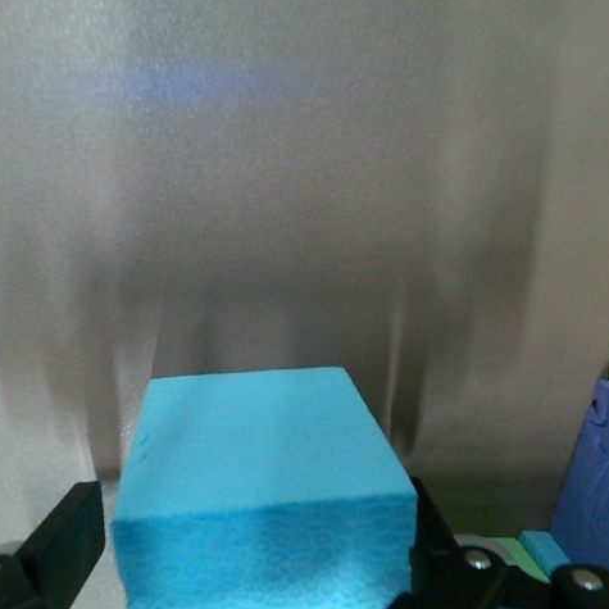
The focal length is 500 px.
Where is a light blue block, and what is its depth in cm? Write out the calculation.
Location: (260, 475)
Edges: (118, 489), (413, 489)
Span in the image = 413 - 118 = 295 px
Physical span ≈ 6.1 cm
Distance = focal length · physical span / span in the image = 500 · 6.1 / 295 = 10.3 cm
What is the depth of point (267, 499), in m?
0.098
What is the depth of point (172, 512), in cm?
9.5
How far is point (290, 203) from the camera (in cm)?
13.8
